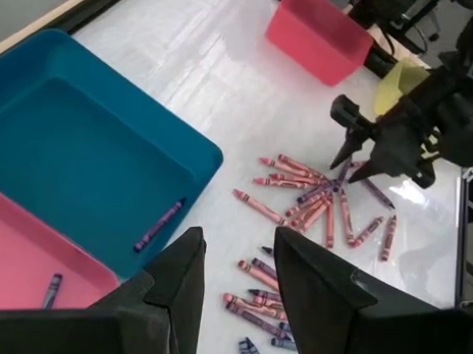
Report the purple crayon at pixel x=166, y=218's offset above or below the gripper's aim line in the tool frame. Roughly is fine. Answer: It's 12 centimetres down.
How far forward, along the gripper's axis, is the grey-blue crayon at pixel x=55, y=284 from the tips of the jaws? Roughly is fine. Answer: 18 centimetres more.
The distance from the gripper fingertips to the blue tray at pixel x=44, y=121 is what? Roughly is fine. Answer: The gap is 37 centimetres.
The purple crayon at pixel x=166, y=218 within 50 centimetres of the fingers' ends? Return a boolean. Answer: true
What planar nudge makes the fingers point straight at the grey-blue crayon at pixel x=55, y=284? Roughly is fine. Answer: Shift it 16 centimetres left and 15 centimetres down.
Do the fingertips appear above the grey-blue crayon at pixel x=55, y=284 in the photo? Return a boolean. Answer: True.
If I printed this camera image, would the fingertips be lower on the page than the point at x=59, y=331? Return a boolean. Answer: False.
